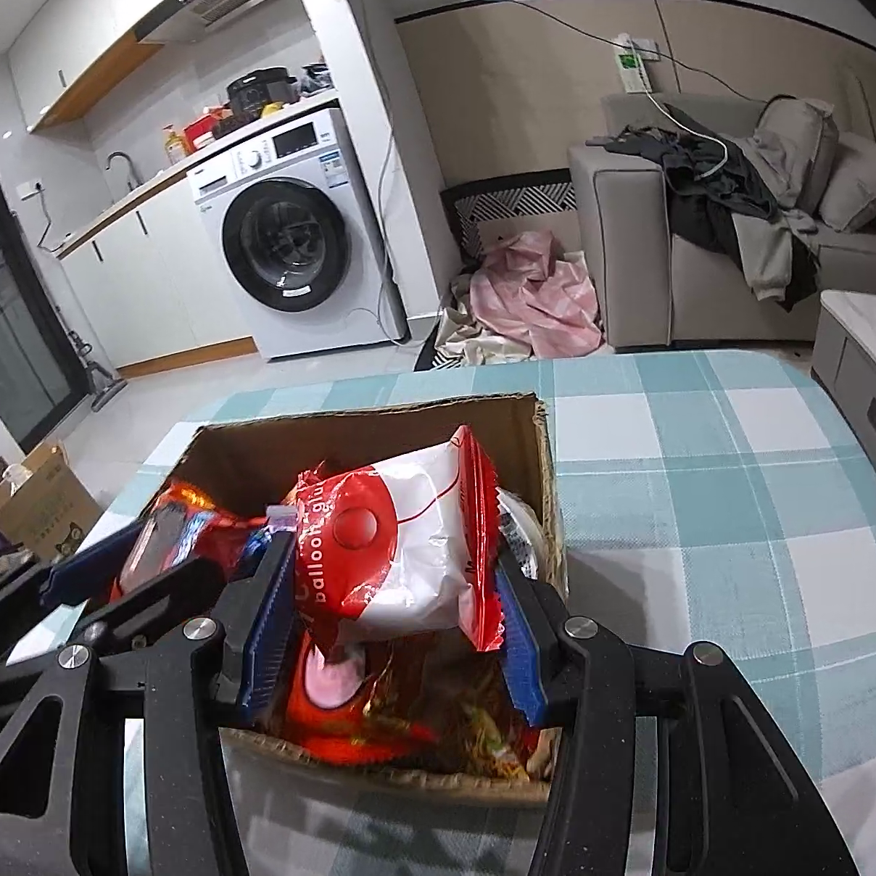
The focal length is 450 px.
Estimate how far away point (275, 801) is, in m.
0.18
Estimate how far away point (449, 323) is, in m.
1.56
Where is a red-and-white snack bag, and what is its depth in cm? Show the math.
Pixel: (397, 540)
Opposite edges: (298, 544), (498, 538)
Size in pixels = √((498 − 298)² + (544 − 538)²) = 200 px
True size ≈ 5.3 cm
Distance from the camera = focal length × true size ÷ size in pixels = 450 × 5.3 ÷ 200 = 11.9 cm
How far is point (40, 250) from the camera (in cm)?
205.4
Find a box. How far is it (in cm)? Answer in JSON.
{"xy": [51, 510], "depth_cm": 117.5}
